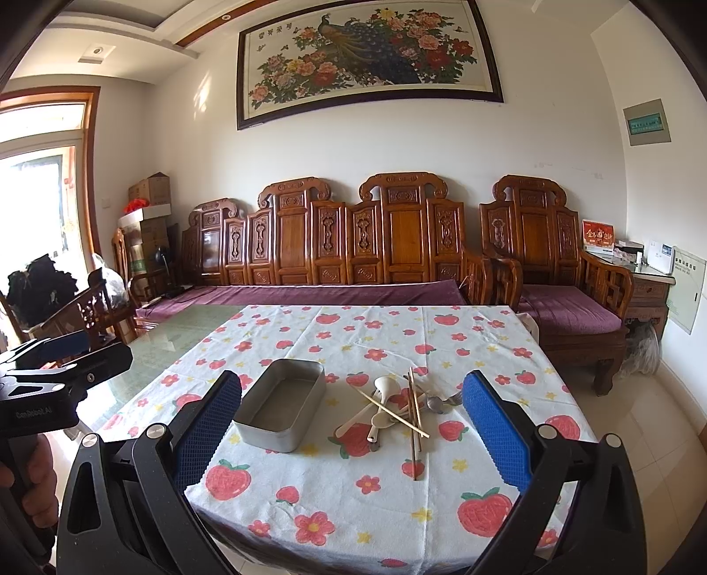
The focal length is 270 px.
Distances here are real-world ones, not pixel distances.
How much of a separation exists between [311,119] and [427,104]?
748 mm

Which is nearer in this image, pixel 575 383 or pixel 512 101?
pixel 575 383

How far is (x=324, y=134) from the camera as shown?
1509 mm

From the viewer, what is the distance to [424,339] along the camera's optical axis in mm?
725

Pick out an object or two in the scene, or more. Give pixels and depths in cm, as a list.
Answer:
- table (398,509): 28.3 cm
- rectangular grey metal tin (283,405): 51.0 cm

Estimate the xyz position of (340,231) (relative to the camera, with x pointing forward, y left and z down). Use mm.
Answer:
(1615, 67, -408)

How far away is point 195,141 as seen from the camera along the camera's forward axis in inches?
66.68

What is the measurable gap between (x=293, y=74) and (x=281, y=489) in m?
2.125

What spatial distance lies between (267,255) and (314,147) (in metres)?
0.783

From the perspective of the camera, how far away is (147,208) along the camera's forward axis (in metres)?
1.594

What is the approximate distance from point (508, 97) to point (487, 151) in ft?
1.470

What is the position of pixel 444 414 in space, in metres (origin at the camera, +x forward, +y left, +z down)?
(0.450, -0.170, 0.214)

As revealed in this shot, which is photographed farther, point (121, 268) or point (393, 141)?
point (121, 268)

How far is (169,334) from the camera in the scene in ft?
2.828

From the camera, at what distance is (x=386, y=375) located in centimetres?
58.6

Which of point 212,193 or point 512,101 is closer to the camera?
point 512,101

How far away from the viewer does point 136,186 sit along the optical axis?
168.8 centimetres

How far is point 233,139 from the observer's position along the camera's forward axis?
5.356 ft
